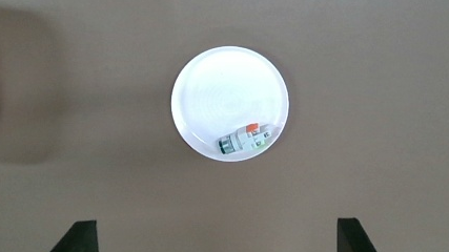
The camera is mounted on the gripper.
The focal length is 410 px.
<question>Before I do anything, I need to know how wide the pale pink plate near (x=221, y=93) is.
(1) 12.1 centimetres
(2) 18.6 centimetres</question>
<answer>2</answer>
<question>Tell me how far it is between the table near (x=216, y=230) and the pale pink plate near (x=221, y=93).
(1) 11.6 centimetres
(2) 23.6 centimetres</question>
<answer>2</answer>
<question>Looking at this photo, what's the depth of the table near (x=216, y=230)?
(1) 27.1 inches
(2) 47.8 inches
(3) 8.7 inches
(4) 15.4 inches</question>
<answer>1</answer>
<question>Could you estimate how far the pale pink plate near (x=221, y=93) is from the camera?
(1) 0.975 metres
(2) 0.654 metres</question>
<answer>2</answer>
